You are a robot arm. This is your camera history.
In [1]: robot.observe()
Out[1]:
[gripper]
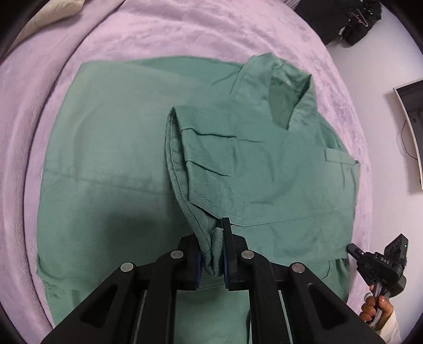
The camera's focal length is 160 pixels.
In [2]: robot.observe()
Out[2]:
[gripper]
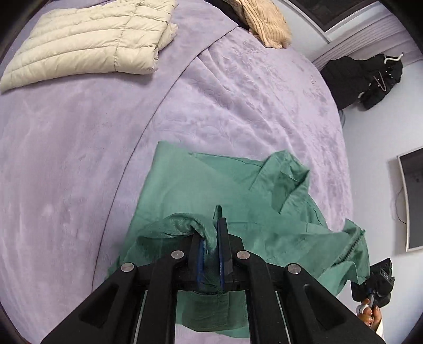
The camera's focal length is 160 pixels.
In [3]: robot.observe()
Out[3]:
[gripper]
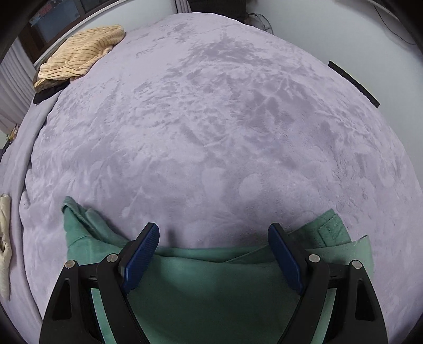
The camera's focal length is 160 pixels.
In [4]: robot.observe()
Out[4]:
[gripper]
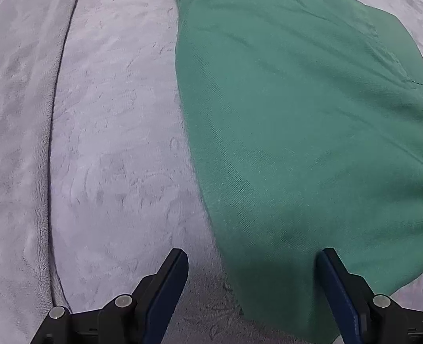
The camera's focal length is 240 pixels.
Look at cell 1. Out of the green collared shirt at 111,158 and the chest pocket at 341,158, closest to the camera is the green collared shirt.
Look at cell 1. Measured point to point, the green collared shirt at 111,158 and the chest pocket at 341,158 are 31.2 centimeters apart.
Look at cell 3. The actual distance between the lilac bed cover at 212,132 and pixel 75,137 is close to 25.0 centimeters.
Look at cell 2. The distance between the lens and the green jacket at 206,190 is 24.0 centimeters.
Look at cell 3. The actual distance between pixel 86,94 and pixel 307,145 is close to 51.1 centimeters.
